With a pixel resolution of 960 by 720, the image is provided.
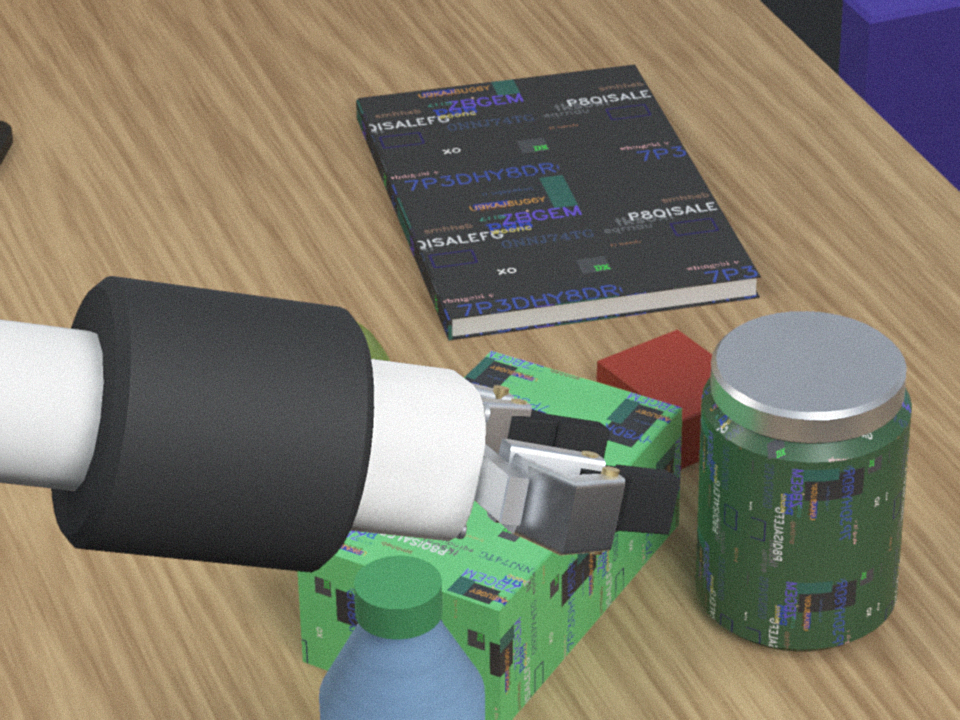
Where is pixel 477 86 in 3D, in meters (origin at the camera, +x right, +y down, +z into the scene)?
(-0.001, -0.148, 1.635)

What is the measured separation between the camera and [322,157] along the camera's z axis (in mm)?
1598

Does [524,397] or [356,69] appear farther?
[356,69]

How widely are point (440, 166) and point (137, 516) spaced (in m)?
0.829

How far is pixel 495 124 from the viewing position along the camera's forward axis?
1.599 m

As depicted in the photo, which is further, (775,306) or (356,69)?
(356,69)

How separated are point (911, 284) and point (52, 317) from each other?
42.1cm

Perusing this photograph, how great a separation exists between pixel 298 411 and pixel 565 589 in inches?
19.10

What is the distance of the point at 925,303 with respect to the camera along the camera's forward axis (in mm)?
1469

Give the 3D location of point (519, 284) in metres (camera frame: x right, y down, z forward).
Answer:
(0.019, -0.037, 1.465)

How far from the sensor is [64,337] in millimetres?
757

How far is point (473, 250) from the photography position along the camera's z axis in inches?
58.73

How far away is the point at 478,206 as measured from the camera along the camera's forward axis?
152.8 cm

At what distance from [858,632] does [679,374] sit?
0.587ft

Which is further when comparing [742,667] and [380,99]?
[380,99]

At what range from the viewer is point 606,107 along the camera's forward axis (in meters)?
1.613

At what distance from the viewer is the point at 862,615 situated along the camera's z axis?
1.237 metres
